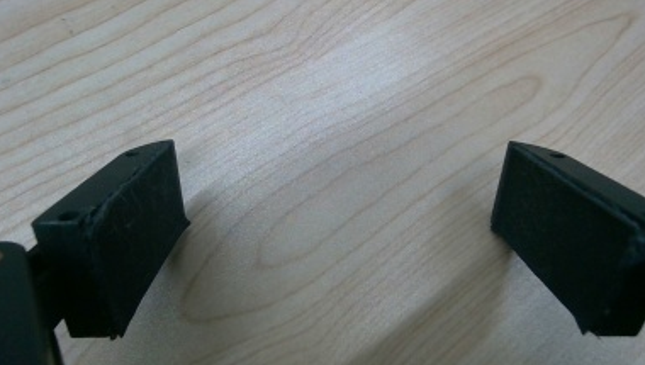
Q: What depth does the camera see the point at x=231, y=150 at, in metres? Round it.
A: Close to 0.11 m.
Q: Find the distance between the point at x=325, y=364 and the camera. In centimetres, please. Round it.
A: 9 cm.
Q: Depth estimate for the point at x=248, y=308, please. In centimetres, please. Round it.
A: 9 cm, roughly.
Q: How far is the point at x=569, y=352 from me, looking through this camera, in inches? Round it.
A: 4 in, roughly.
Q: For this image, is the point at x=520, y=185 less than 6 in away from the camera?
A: Yes.
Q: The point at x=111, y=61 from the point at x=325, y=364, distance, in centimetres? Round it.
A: Around 11 cm.
